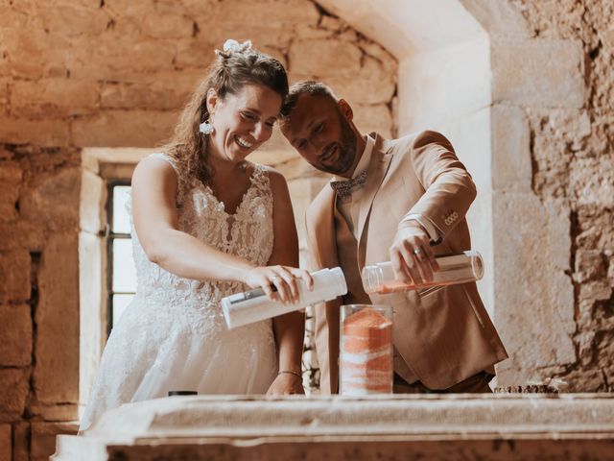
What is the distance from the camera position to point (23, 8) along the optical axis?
160 inches

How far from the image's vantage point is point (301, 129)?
237 centimetres

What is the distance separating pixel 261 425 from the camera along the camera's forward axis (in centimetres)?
108

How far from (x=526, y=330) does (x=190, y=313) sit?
1630 mm

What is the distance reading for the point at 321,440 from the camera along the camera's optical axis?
1.05m

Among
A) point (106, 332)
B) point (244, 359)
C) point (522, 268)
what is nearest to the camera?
point (244, 359)

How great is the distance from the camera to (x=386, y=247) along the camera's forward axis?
2.35m

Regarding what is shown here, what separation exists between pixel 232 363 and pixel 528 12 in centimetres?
210

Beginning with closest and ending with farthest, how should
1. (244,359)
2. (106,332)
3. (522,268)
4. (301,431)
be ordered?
(301,431) → (244,359) → (522,268) → (106,332)

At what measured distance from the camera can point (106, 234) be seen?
4211 mm

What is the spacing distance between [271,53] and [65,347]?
1588 millimetres

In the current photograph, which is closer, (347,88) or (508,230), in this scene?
(508,230)

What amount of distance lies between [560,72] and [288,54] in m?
1.23

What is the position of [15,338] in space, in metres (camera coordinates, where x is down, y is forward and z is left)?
(0.46, 3.88, 1.24)

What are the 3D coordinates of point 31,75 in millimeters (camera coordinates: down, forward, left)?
(-684, 4035, 1218)

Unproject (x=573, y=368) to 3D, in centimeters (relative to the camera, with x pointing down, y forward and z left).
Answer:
(53, 351, -102)

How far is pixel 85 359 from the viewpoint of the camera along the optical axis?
3.99 m

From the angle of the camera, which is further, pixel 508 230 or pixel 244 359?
pixel 508 230

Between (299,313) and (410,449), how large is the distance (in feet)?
4.14

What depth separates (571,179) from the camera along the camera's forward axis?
358 cm

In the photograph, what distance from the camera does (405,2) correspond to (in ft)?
12.5

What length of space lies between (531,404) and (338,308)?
4.09 feet
